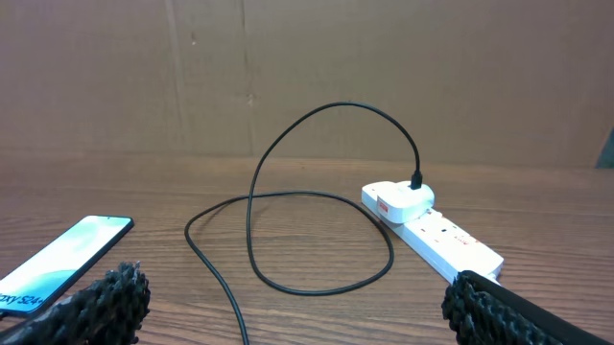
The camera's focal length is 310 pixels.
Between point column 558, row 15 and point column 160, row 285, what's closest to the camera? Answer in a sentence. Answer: Point column 160, row 285 is closest.
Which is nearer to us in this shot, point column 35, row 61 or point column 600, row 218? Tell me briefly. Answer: Going with point column 600, row 218.
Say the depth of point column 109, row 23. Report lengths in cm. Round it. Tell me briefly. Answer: 58cm.
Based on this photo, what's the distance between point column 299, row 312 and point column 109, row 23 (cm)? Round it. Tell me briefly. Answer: Looks like 61cm.
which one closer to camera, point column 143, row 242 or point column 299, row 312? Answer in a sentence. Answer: The nearer one is point column 299, row 312.
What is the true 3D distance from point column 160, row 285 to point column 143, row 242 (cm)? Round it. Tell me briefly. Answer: About 9cm.
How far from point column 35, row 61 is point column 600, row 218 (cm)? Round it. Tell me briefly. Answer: About 102cm, straight-line.
